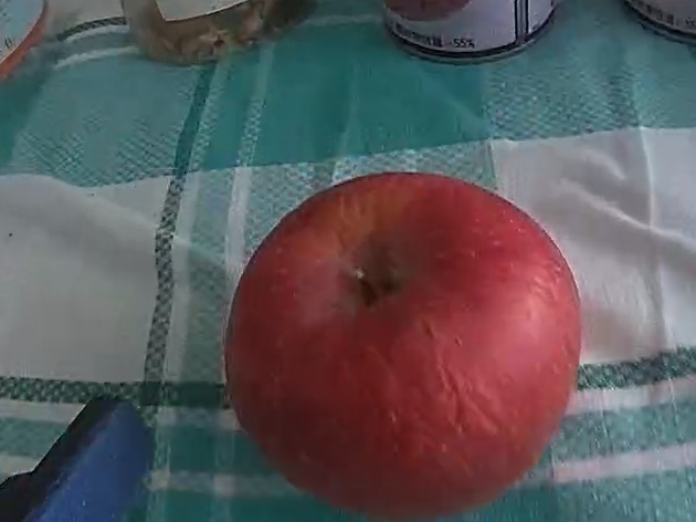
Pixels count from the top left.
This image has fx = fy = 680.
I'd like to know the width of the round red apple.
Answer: I'd estimate 6.1 centimeters.
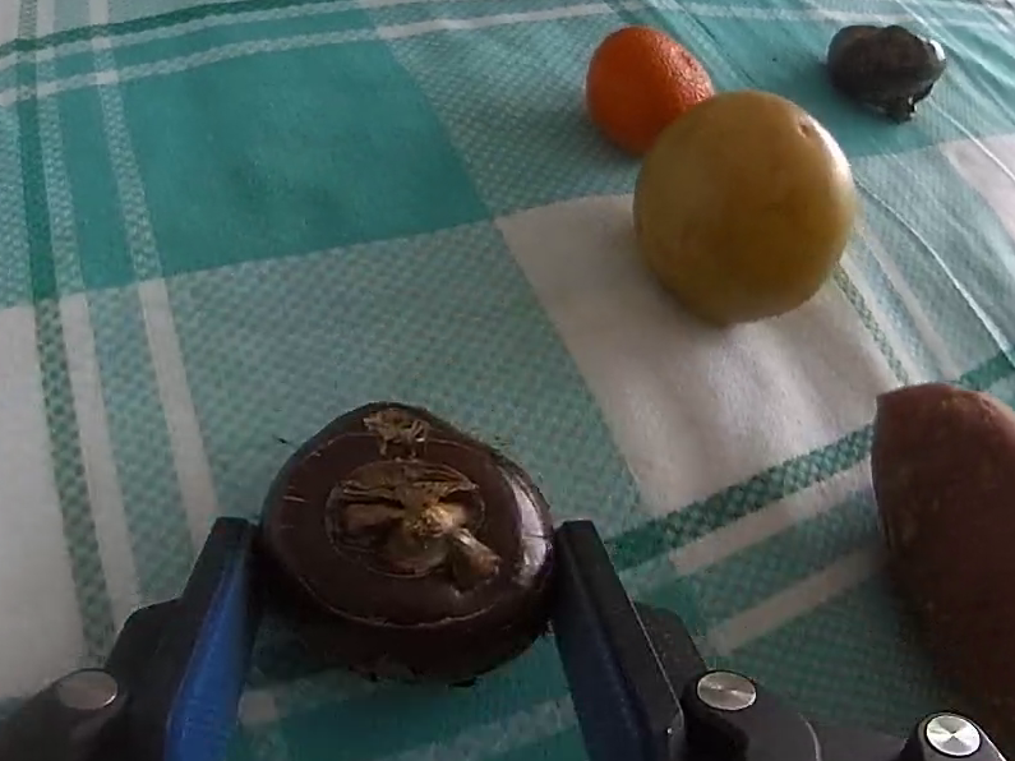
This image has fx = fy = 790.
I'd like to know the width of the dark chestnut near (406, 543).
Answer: I'd estimate 4.1 centimeters.
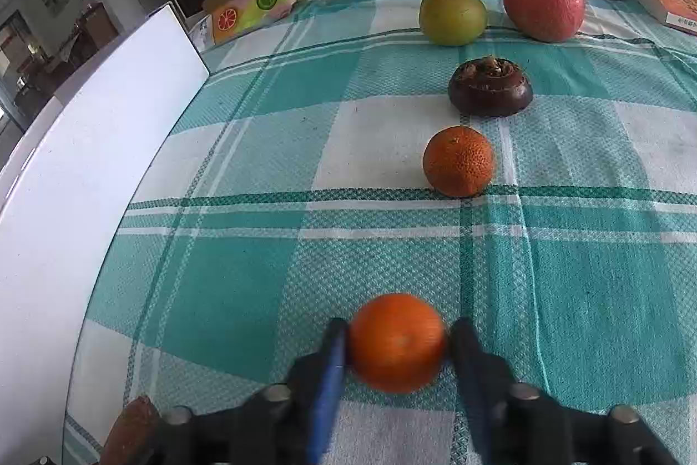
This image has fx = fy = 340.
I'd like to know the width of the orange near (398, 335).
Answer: I'd estimate 3.1 centimeters.
